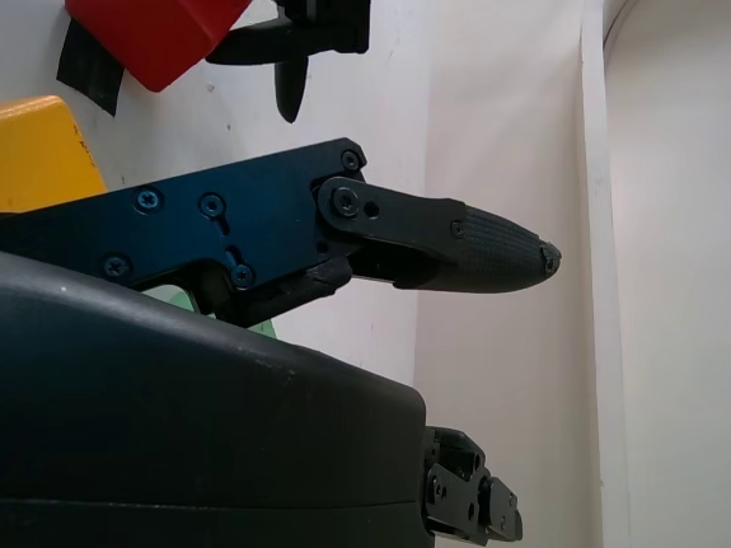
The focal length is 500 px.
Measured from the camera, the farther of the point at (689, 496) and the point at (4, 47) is the point at (689, 496).
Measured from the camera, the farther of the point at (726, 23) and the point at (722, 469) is the point at (726, 23).
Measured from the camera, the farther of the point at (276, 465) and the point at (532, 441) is the point at (532, 441).
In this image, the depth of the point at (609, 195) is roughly 691 millimeters.
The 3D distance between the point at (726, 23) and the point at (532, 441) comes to 723 millimeters.
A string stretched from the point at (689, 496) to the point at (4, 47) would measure 828 millimeters.
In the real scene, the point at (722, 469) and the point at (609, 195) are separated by 397 millimeters, point to point.
